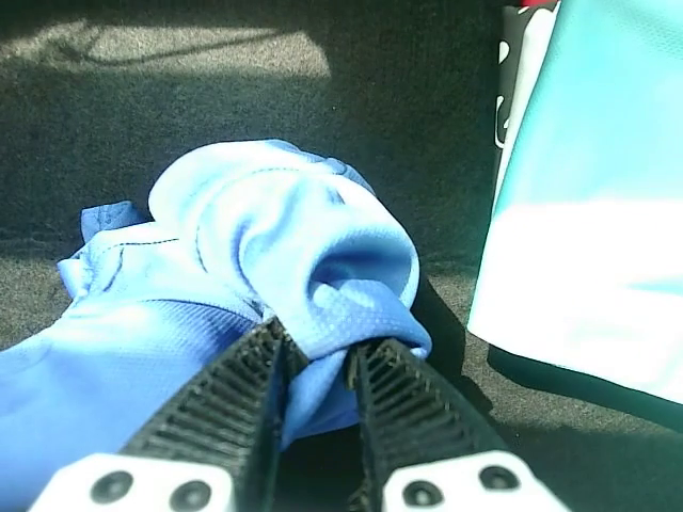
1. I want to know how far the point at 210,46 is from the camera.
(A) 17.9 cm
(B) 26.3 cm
(B)
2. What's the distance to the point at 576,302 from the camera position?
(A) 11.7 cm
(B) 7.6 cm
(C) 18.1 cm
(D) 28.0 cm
(C)
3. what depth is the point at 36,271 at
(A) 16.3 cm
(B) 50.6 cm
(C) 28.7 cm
(C)
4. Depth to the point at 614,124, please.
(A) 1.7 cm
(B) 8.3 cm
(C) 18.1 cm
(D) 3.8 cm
(C)
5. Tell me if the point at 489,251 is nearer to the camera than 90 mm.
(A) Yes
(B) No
(B)
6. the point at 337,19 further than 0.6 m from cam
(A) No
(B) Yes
(A)
